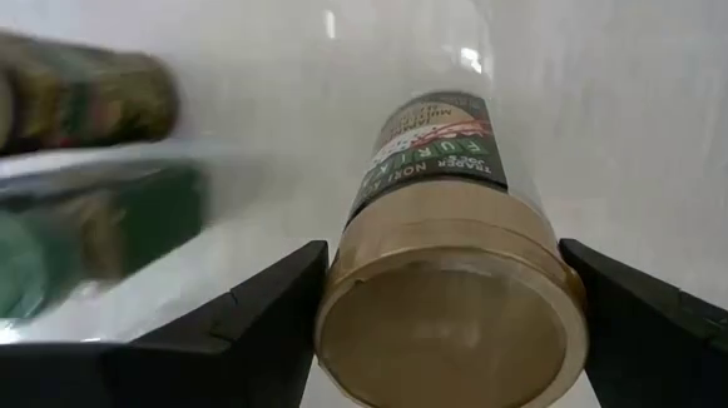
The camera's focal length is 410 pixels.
**Give the horizontal offset in the image from the fingertips to the tan-lidded cylindrical spice jar at x=441, y=285. Reply in plain English.**
To line the gripper up with the tan-lidded cylindrical spice jar at x=441, y=285, it needs to move 0.3 cm to the left.

